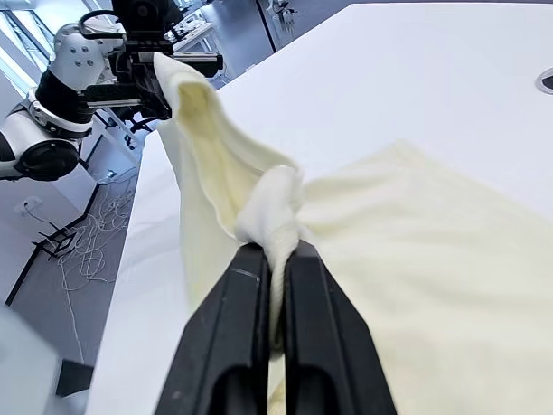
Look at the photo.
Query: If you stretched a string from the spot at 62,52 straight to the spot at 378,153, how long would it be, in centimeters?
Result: It's about 37.0 centimeters.
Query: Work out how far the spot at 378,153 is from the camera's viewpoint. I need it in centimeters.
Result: I'd say 31.2 centimeters.
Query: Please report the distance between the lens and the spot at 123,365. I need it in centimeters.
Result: It's about 26.5 centimeters away.
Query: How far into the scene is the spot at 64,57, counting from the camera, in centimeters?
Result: I'd estimate 32.1 centimeters.
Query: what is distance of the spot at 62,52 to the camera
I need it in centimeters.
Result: It's about 31.9 centimeters away.
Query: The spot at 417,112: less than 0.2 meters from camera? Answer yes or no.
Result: no
